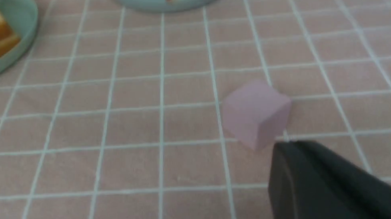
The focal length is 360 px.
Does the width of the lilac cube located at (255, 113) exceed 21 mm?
yep
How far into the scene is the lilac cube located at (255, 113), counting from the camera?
10.0 in
